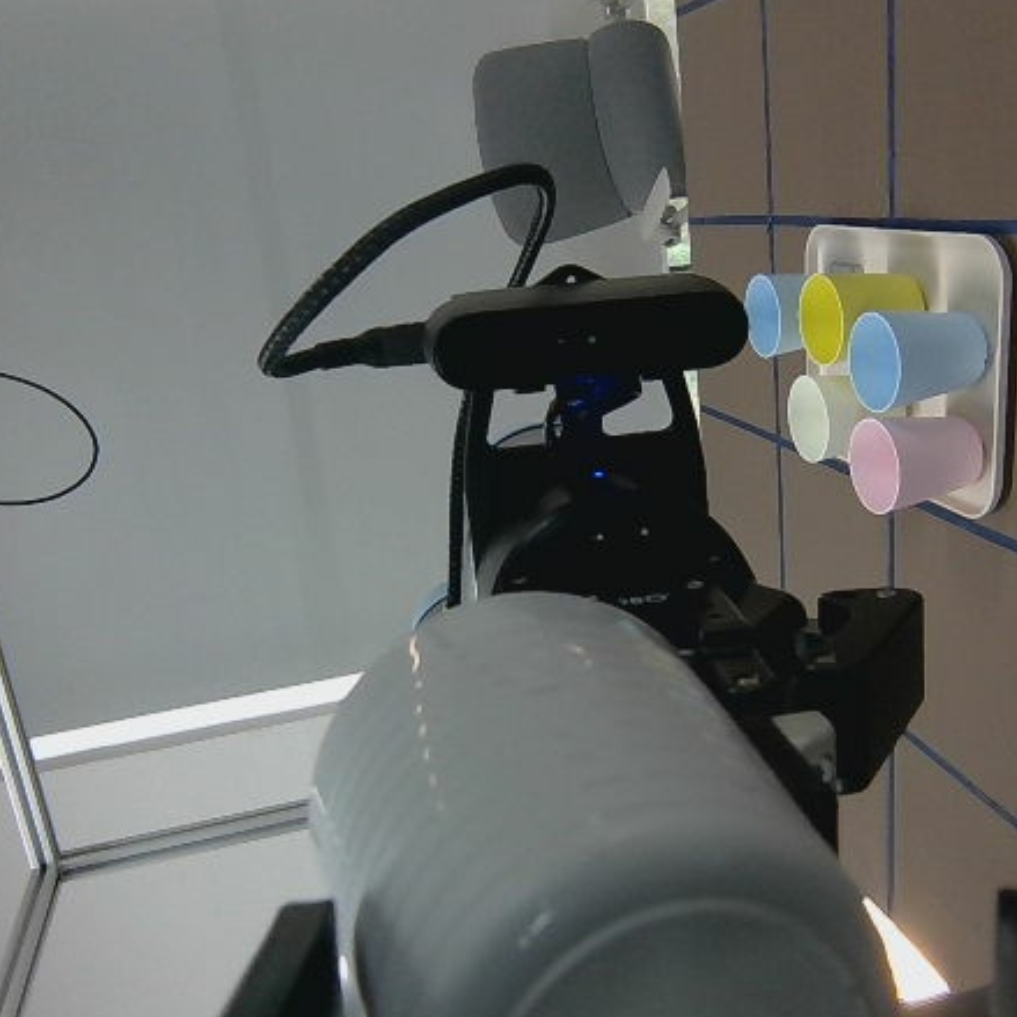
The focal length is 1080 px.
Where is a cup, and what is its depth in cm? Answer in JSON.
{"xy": [909, 462], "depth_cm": 82.6}
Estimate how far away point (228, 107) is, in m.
2.052
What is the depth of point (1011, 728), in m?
0.877
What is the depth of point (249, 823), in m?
1.575
